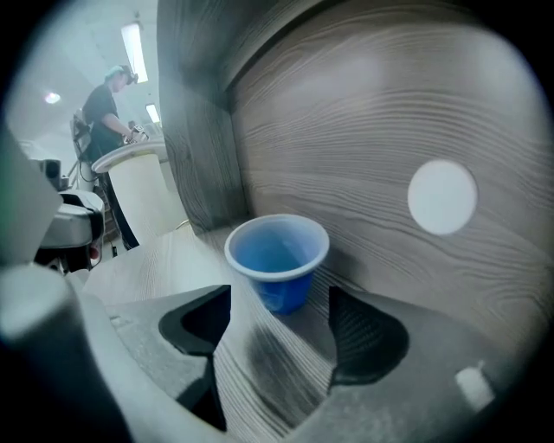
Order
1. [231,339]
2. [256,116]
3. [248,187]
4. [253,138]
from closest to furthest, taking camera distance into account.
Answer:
[231,339] < [256,116] < [253,138] < [248,187]

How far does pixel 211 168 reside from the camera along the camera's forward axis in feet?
0.756

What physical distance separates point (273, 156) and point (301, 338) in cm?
20.6

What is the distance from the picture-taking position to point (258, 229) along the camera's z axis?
0.118 metres

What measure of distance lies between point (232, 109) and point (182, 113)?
94mm

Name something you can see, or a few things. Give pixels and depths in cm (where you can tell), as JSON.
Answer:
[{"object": "small blue plastic cup", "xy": [279, 260]}, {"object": "grey wooden shelf", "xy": [165, 269], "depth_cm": 17.5}]

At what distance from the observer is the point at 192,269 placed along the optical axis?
176 millimetres

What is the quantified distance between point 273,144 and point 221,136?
13.8 centimetres

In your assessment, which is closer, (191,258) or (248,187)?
(191,258)

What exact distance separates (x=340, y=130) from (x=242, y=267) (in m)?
0.124

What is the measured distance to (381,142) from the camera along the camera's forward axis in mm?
67

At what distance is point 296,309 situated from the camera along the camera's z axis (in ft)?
0.372

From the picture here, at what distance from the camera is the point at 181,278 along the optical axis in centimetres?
16.0

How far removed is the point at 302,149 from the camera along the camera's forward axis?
12.3 centimetres

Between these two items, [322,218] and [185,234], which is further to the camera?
[185,234]

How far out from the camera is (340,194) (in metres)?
0.109

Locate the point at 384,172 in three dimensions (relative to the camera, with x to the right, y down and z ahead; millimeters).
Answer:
(75, -34, 74)

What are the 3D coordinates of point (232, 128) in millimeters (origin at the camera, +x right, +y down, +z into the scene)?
(-89, -183, 219)
